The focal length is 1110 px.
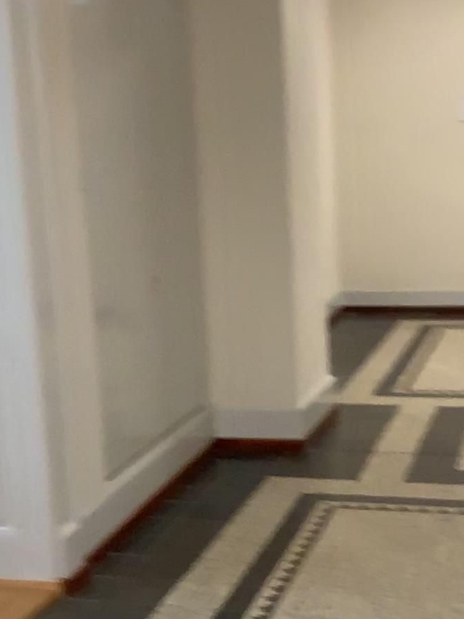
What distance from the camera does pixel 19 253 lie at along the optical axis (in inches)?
141

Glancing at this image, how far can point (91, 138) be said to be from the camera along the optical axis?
13.6 ft

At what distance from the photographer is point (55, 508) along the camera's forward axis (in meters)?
3.72

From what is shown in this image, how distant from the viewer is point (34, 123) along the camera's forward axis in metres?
3.61

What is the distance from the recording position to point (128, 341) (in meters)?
4.50

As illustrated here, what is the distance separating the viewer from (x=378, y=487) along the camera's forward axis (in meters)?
4.61

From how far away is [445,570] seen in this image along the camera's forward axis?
12.3 ft

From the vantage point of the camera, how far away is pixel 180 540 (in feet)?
13.7

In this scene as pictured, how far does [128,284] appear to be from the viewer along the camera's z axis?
4.50m
